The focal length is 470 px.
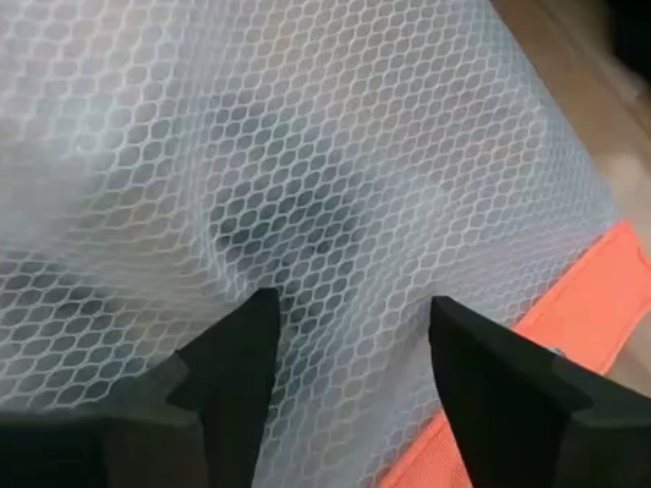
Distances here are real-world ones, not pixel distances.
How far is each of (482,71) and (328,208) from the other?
0.062 metres

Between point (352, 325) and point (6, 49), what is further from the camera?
point (352, 325)

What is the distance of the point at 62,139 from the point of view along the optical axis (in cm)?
8.6

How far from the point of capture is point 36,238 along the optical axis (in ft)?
0.290

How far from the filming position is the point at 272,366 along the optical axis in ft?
0.309

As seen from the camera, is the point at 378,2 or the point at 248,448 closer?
the point at 248,448

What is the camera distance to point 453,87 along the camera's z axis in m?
0.129

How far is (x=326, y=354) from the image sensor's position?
4.28 inches

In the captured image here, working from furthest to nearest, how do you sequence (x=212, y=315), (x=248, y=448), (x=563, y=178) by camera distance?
1. (x=563, y=178)
2. (x=212, y=315)
3. (x=248, y=448)

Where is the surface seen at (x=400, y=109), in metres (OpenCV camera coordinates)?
(0.020, -0.036, 0.124)

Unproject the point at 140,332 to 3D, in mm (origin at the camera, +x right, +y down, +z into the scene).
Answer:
(-39, 19, 96)

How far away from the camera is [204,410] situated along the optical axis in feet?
0.187

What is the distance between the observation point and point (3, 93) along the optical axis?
0.082m

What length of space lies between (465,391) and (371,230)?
1.76 inches

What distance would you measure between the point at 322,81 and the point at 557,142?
0.075 m

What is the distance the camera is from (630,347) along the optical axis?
143 millimetres

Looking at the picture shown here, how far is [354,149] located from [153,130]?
48mm

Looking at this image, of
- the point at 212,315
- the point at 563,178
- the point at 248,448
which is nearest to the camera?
the point at 248,448

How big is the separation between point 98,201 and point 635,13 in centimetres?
19.1

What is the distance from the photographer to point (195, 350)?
7.3 cm

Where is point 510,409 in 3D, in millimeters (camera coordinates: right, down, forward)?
(28, 25, 71)

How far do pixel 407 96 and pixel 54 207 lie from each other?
89mm
